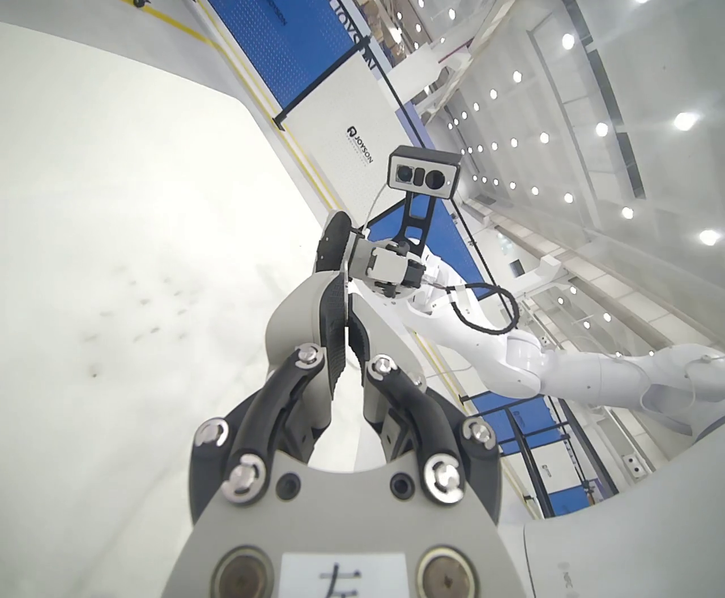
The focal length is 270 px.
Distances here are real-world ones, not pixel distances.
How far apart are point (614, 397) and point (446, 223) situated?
2550 mm

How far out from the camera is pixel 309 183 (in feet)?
8.88

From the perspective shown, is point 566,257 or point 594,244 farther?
point 566,257

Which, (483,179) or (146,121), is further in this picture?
(483,179)

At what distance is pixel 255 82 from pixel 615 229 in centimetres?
556.3

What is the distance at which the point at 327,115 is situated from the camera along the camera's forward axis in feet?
8.28

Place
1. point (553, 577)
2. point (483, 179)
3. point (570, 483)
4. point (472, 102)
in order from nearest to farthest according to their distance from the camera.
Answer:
point (553, 577)
point (570, 483)
point (472, 102)
point (483, 179)

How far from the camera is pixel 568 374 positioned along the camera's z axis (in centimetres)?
45.2

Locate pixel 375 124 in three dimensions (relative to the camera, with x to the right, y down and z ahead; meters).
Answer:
(0.205, -1.639, 2.492)

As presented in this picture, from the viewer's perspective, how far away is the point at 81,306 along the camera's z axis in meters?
0.17

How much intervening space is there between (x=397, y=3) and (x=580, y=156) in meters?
4.51

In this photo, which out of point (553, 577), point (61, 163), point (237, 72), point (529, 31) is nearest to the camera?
point (61, 163)

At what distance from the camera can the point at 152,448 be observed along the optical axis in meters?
0.18

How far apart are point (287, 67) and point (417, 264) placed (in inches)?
115.14

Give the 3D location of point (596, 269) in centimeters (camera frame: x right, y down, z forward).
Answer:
(439.6, -54.6, 468.6)

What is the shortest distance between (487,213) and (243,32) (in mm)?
6093

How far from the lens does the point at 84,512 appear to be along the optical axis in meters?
0.13

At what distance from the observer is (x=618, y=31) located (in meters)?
2.57

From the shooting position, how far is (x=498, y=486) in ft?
0.21

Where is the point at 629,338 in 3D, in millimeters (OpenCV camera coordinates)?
(4574, 634, 4206)

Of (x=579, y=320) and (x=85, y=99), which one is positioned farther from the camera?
(x=579, y=320)

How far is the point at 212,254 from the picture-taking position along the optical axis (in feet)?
0.98

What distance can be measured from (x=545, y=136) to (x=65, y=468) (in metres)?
6.44
